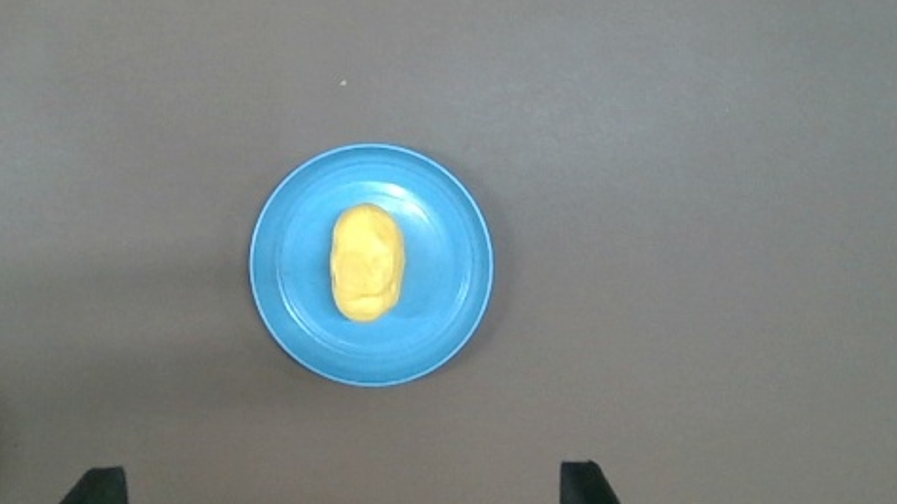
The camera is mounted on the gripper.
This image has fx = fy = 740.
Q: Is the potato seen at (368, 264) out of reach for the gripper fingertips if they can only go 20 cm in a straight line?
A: yep
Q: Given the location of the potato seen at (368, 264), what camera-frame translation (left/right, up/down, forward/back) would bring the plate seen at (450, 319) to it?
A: 6.5 cm left, then 4.9 cm up, then 4.7 cm back
